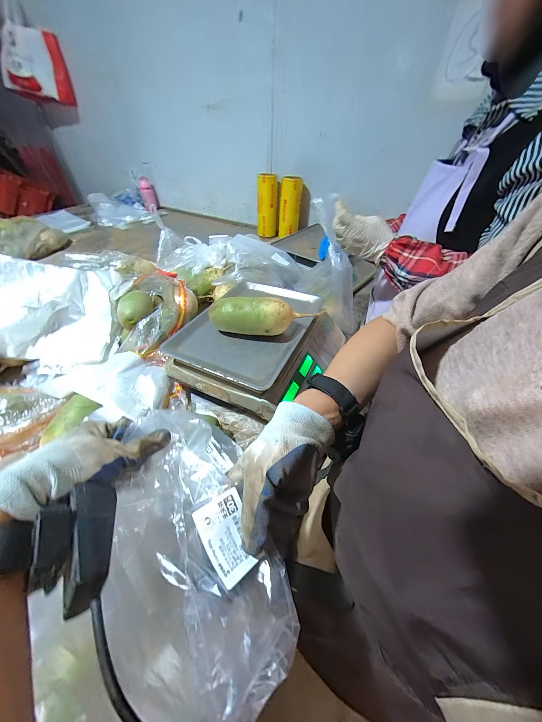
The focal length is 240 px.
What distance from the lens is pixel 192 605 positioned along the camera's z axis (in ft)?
0.533

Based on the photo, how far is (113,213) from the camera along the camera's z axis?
1.462m

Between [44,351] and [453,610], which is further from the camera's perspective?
[44,351]

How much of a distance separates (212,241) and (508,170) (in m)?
0.763

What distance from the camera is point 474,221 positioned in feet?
1.379

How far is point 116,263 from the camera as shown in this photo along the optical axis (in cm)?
68.6

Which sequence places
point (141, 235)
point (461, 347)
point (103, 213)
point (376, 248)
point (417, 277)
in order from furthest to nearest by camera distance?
point (103, 213) → point (141, 235) → point (376, 248) → point (417, 277) → point (461, 347)

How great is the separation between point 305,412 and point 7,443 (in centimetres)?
58.5

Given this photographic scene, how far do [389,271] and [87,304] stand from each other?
734 millimetres

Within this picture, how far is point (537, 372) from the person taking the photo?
0.132 m

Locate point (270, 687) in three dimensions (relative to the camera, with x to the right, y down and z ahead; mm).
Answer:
(0, 236, 174)

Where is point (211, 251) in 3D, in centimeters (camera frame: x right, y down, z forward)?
(-20.8, -38.2, 83.5)

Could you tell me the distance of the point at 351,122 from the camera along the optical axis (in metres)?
1.064

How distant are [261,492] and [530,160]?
1.841 ft

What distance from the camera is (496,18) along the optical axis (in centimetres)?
37.4

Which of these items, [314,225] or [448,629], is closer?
[448,629]

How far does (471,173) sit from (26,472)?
0.709 metres

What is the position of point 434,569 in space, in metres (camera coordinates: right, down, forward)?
(0.083, 0.106, 0.122)

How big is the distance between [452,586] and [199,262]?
89.5 centimetres

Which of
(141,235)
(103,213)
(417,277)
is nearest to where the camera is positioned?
(417,277)

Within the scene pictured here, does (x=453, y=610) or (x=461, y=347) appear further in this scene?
(x=461, y=347)

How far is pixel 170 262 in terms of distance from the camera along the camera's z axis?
2.759ft

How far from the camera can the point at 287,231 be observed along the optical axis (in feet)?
4.076
